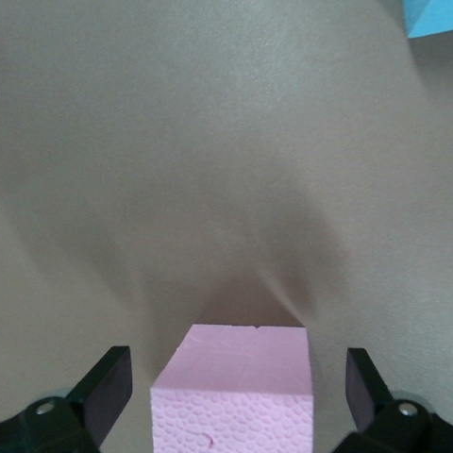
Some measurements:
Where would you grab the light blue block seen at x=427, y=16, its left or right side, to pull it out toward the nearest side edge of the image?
right
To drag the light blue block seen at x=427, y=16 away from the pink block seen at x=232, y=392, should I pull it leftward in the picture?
no
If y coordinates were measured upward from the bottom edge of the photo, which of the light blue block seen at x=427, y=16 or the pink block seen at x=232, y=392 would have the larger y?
the light blue block
